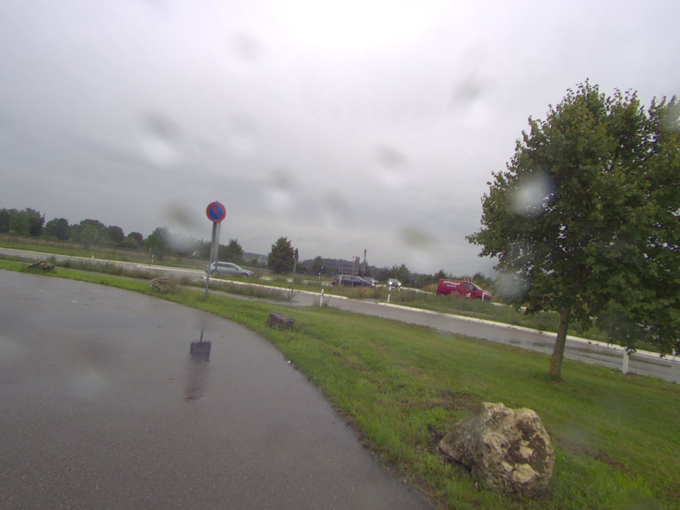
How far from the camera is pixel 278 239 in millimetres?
62566

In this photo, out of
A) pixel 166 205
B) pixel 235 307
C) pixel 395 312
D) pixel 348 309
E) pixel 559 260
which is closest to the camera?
pixel 559 260

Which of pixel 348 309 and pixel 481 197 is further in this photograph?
pixel 348 309

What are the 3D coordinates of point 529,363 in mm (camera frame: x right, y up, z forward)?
(5222, -2874, 11390)

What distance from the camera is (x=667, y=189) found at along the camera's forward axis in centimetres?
704

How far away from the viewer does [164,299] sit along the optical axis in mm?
11470

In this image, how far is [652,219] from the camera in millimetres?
7161

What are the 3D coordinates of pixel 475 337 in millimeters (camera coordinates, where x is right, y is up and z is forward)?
(5665, -3339, 17351)

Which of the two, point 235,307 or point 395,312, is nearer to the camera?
point 235,307

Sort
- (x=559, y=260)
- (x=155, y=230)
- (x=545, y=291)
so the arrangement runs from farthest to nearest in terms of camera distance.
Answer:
1. (x=155, y=230)
2. (x=559, y=260)
3. (x=545, y=291)

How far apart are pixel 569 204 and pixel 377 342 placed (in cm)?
413

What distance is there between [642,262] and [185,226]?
11.0m

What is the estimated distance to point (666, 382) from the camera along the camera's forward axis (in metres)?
10.9

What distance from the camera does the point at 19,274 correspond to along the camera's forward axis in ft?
45.8

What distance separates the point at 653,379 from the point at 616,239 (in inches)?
222

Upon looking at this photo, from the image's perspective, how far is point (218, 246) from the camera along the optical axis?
12606 millimetres

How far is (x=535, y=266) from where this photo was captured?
8447 mm

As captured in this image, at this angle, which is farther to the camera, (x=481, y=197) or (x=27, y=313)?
(x=481, y=197)

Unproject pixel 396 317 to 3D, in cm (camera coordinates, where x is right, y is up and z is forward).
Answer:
(291, -311, 2150)

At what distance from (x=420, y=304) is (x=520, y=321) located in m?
7.19

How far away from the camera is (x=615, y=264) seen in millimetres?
7267

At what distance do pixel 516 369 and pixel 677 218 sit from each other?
4.05m

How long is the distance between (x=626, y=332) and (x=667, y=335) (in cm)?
107
